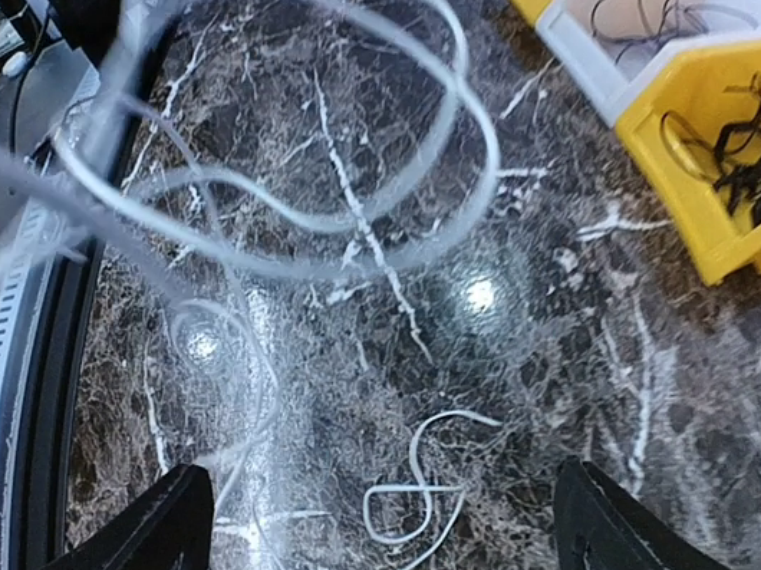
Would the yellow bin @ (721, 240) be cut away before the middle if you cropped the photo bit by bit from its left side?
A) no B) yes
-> A
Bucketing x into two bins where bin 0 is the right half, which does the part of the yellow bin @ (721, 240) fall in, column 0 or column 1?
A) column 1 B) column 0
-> B
